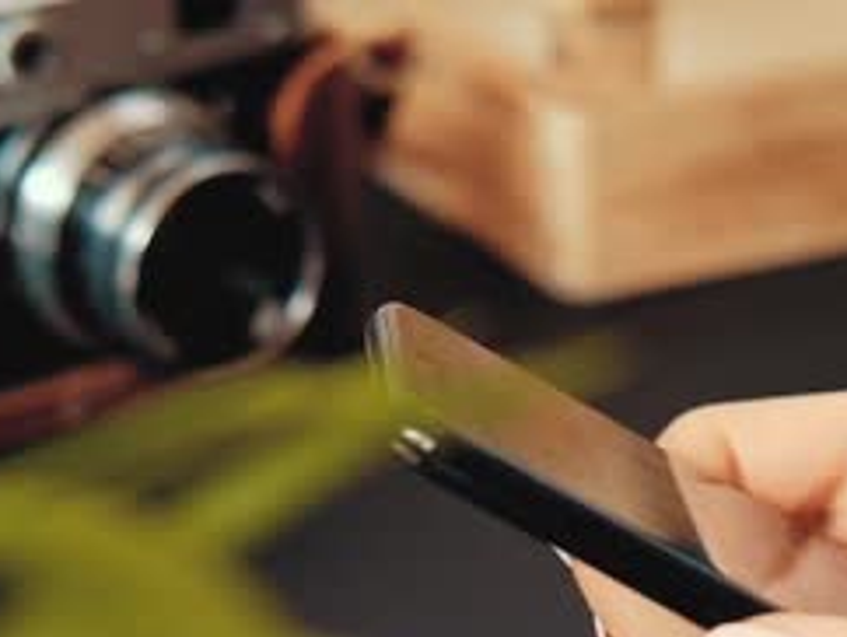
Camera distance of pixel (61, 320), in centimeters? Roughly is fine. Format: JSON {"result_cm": 76}
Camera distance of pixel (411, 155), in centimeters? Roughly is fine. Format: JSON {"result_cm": 90}
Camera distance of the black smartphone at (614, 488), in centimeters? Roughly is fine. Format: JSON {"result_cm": 55}
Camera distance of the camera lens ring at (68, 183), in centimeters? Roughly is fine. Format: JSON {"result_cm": 74}
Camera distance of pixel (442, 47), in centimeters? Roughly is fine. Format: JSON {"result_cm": 87}
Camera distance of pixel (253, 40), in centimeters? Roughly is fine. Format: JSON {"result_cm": 78}
